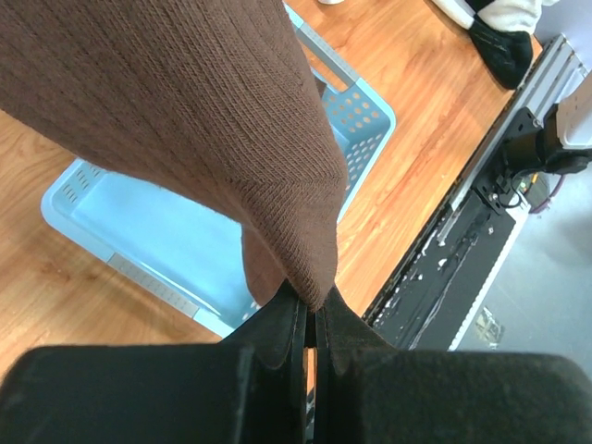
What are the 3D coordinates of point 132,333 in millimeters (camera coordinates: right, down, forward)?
(-156, 107, 386)

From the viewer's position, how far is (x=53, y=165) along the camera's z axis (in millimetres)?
376

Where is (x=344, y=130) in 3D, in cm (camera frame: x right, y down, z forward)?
(6.0, -11.2, 49.3)

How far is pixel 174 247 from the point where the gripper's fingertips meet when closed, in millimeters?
289

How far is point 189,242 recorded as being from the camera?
1.361ft

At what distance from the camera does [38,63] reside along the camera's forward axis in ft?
0.27

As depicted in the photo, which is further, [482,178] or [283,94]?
[482,178]

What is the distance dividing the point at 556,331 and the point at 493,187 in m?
0.27

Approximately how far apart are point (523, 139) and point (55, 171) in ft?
2.00

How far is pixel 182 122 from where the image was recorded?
85 mm

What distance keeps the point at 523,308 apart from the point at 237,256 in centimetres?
46.1

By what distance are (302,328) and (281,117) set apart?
0.05 m

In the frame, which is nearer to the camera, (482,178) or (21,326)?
(21,326)

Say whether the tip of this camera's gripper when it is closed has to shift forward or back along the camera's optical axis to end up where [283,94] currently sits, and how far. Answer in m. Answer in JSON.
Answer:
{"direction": "back", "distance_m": 0.061}

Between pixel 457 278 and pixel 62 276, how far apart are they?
0.48 m

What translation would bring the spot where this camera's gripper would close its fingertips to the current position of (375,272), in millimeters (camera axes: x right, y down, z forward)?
(96, 44, 356)

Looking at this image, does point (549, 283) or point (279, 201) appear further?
point (549, 283)

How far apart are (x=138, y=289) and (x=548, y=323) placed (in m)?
0.62

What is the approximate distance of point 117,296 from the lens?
385mm

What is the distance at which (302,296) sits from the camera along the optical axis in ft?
0.36

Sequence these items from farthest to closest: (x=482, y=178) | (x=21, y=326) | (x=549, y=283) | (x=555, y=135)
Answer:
1. (x=549, y=283)
2. (x=482, y=178)
3. (x=555, y=135)
4. (x=21, y=326)

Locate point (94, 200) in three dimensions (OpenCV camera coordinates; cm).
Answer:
(-19.0, -2.1, 38.4)

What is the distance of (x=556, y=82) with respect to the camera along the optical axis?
713 millimetres

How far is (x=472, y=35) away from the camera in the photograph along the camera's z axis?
2.027 feet

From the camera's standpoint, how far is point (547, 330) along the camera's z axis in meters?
0.62

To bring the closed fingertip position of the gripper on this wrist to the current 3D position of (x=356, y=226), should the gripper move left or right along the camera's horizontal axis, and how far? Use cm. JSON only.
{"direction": "right", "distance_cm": 7.2}

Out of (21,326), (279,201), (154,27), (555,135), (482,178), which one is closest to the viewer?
(154,27)
